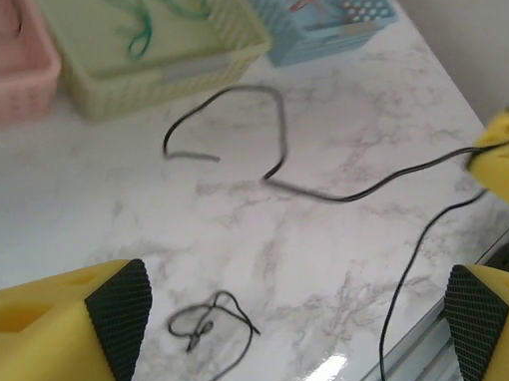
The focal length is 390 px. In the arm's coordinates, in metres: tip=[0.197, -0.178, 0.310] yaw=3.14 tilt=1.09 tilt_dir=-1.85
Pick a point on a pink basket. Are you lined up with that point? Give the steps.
Pink basket: at (18, 58)
Where the gripper would land if lowered straight down: (136, 348)
Gap right in the picture ≈ -0.166 m
Gap up in the picture ≈ 0.256 m
Picture right, in the arm's axes = (cos(yaw), sin(yaw)) = (cos(3.14), sin(3.14)) = (-1.000, 0.002)
Picture up, in the arm's axes = (-sin(yaw), cos(yaw)) = (-0.002, -1.000)
Move = gap right × picture right + gap up × picture up = -0.166 × (-1.000, 0.002) + 0.256 × (-0.002, -1.000) = (0.165, -0.256) m
Target = tip + move = (0.197, -0.178) + (0.165, -0.256) = (0.362, -0.434) m
Length of the move = √(0.165² + (-0.256)²) = 0.305 m
Lined up (within 0.02 m)? 0.305 ≥ 0.02, so no
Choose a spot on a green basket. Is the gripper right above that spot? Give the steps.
Green basket: at (238, 39)
Where the gripper would land if lowered straight down: (136, 348)
Gap right in the picture ≈ 0.043 m
Gap up in the picture ≈ 0.346 m
Picture right, in the arm's axes = (cos(yaw), sin(yaw)) = (cos(3.14), sin(3.14)) = (-1.000, 0.002)
Picture up, in the arm's axes = (-sin(yaw), cos(yaw)) = (-0.002, -1.000)
Move = gap right × picture right + gap up × picture up = 0.043 × (-1.000, 0.002) + 0.346 × (-0.002, -1.000) = (-0.044, -0.346) m
Target = tip + move = (0.197, -0.178) + (-0.044, -0.346) = (0.153, -0.524) m
Length of the move = √((-0.044)² + (-0.346)²) = 0.349 m
Lined up (within 0.02 m)? 0.349 ≥ 0.02, so no
